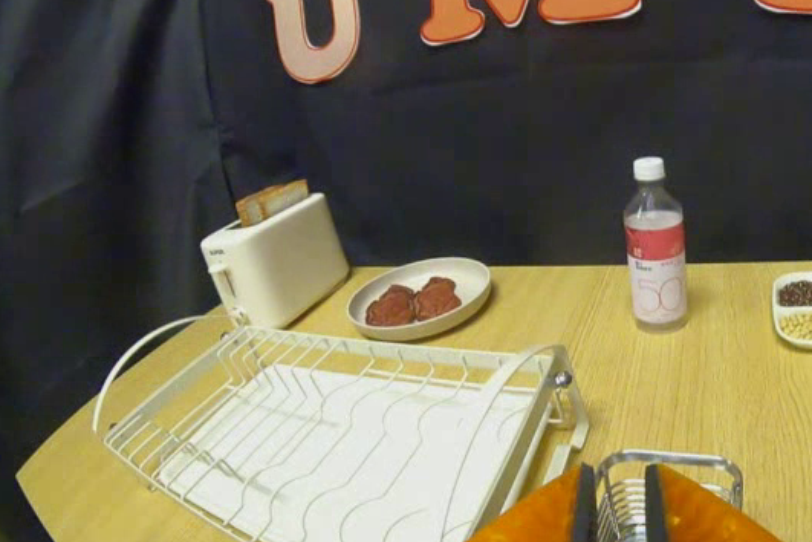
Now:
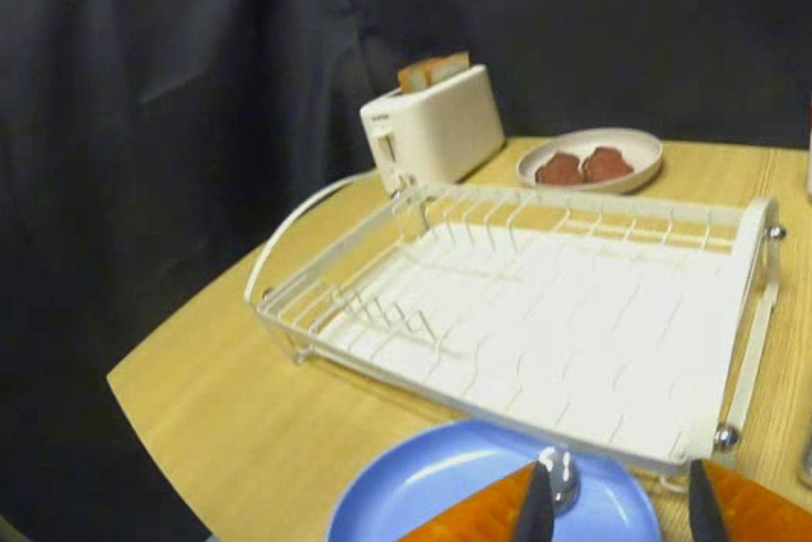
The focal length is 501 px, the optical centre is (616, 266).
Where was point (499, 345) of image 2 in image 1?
[303, 492]
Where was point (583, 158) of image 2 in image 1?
[416, 290]
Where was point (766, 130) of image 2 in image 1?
[603, 245]
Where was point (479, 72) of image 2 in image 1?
[316, 201]
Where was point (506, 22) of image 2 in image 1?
[350, 141]
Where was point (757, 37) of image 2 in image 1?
[585, 145]
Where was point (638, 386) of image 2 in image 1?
[422, 541]
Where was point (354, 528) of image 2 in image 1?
out of view
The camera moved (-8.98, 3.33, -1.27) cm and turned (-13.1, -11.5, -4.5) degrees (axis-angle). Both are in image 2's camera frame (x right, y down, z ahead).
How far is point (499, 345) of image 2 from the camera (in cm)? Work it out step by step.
In image 1: (303, 492)
Lens distortion: too large to triangulate
Depth by eye ≈ 36.8 cm
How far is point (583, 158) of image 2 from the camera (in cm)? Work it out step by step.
In image 1: (416, 290)
Lens distortion: too large to triangulate
Depth by eye ≈ 67.7 cm
